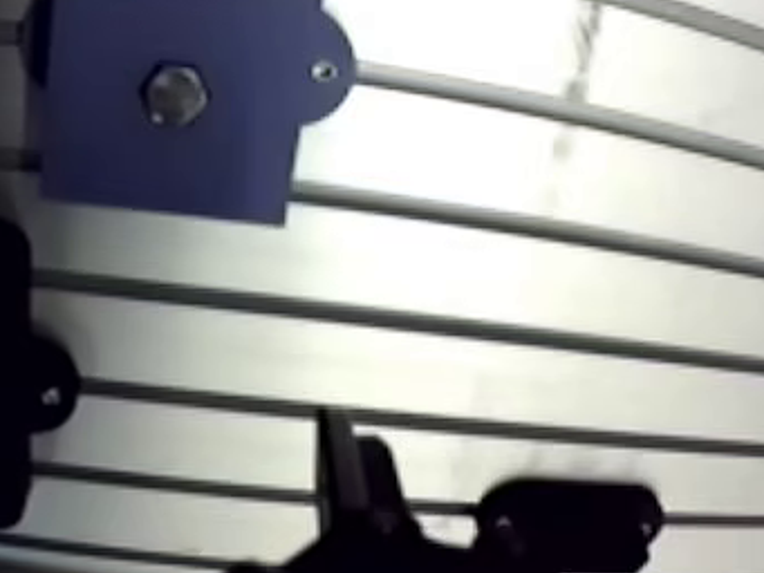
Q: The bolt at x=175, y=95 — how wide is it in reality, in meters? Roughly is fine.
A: 0.02 meters
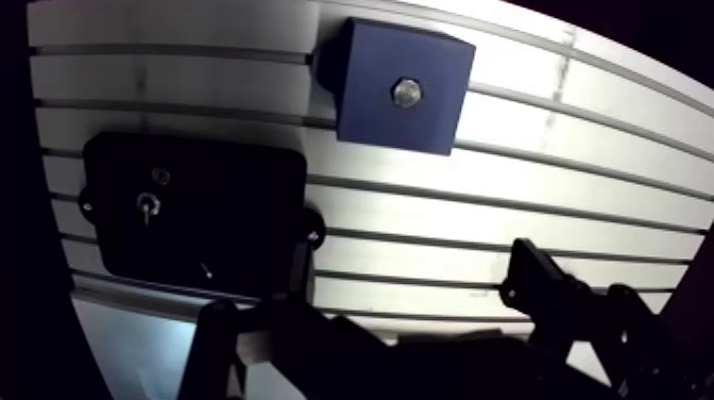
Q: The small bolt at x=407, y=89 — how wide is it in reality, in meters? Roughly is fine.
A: 0.02 meters
